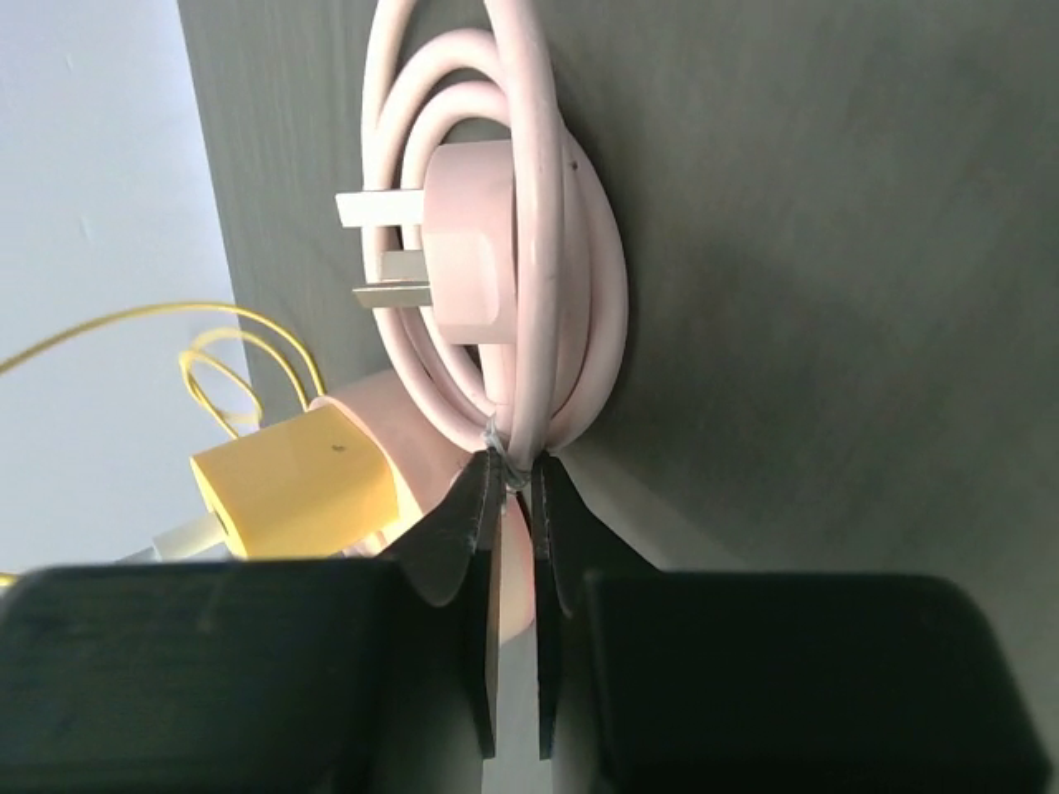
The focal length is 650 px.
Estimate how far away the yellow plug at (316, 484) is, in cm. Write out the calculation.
True size ≈ 4.3 cm
Endpoints: (221, 521), (385, 458)
Size in the image = √((385 - 221)² + (521 - 458)²) = 176 px
Depth = focal length · true size / size in the image = 650 · 4.3 / 176 = 15.9 cm
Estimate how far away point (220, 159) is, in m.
0.30
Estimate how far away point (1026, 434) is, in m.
0.08
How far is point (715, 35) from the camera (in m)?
0.09
